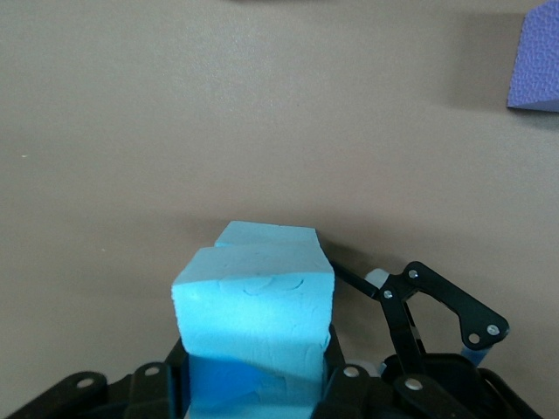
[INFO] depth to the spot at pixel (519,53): 220 millimetres
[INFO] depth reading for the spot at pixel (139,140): 241 millimetres
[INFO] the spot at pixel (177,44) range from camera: 228 millimetres
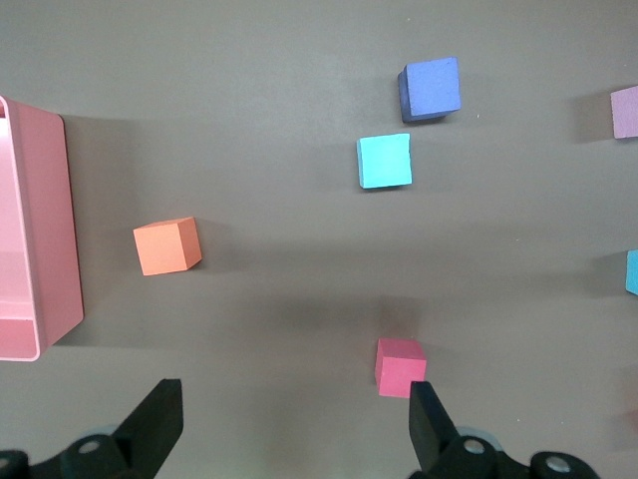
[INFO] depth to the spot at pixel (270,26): 491 millimetres
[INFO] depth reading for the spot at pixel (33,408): 610 millimetres
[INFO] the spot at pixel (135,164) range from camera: 530 millimetres
